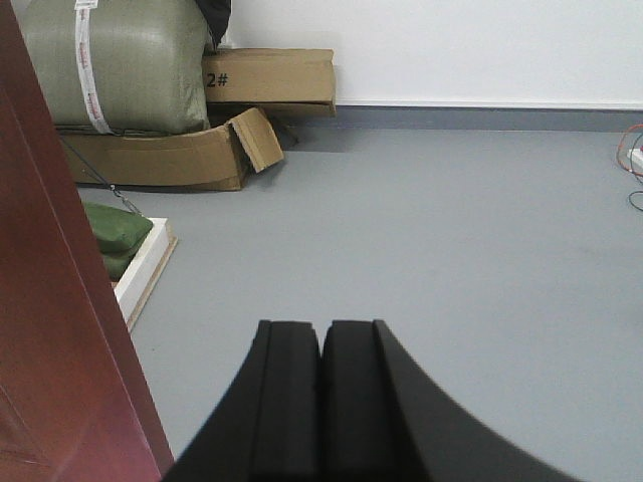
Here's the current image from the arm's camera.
**Question:** camera to the grey floor @ x=451, y=251 distance pls
**Answer:** around 1.58 m

**Question:** what is distance between the grey floor @ x=451, y=251 and the surface at x=188, y=194
**Answer:** around 0.98 m

**Question:** Which of the surface at x=188, y=194 and the surface at x=121, y=456 is at the front, depth-wise?
**Answer:** the surface at x=121, y=456

**Question:** I want to know how far the surface at x=550, y=276 is from the camera.
**Answer:** around 1.48 m

